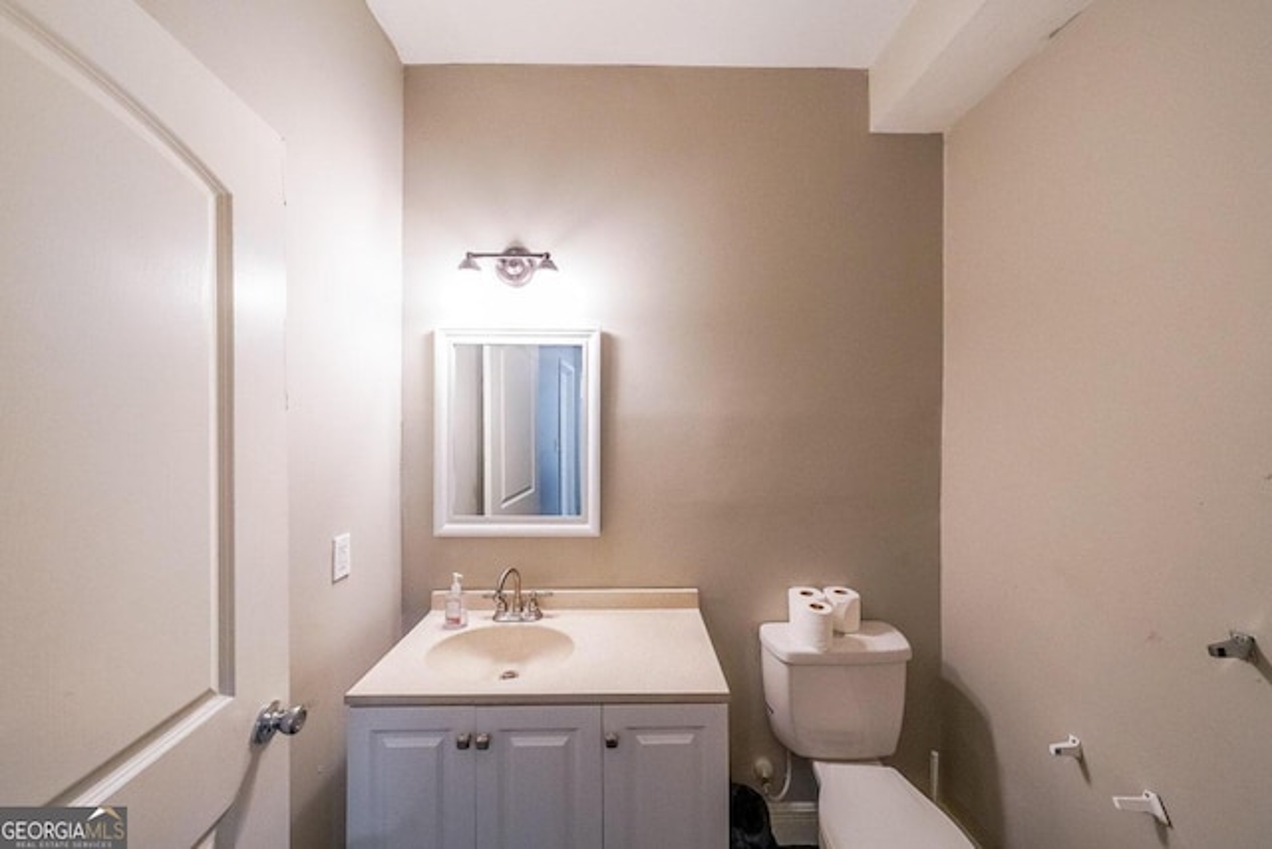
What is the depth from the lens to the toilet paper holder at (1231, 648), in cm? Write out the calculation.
Edge pixels: (1207, 645), (1257, 649)
Physical size parallel to the image plane ≈ 8.3 cm
Apparent size = sqrt((1257 - 1207)^2 + (649 - 645)^2) = 50 px
Focal length ≈ 480 px
Depth = focal length * physical size / apparent size = 480 * 8.3 / 50 = 79.7 cm
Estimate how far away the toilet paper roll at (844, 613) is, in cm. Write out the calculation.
Edge pixels: (841, 586), (841, 635)
Physical size parallel to the image plane ≈ 14.6 cm
Apparent size = 635 - 586 = 49 px
Depth = focal length * physical size / apparent size = 480 * 14.6 / 49 = 143.0 cm
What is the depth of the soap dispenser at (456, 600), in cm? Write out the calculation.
Edge pixels: (456, 572), (456, 628)
Physical size parallel to the image plane ≈ 16.5 cm
Apparent size = 628 - 572 = 56 px
Depth = focal length * physical size / apparent size = 480 * 16.5 / 56 = 141.4 cm
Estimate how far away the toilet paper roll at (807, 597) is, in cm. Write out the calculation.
Edge pixels: (787, 604), (828, 604)
Physical size parallel to the image plane ≈ 12.5 cm
Apparent size = 828 - 787 = 41 px
Depth = focal length * physical size / apparent size = 480 * 12.5 / 41 = 146.3 cm
